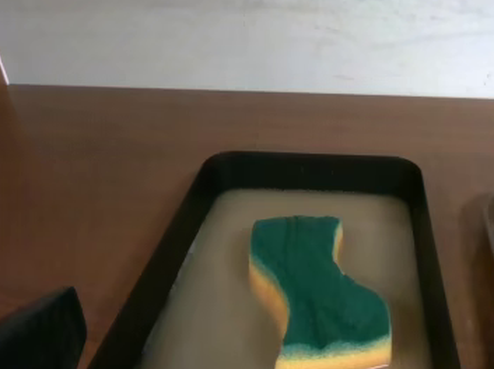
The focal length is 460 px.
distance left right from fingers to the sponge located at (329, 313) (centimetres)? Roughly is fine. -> 1 to the right
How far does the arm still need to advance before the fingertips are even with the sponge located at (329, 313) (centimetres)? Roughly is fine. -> 12
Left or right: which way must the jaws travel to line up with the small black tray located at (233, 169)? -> left
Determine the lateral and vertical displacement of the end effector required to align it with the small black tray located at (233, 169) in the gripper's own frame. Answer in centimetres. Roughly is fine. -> 7 to the left, 14 down
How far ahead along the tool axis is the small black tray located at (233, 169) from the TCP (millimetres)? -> 308
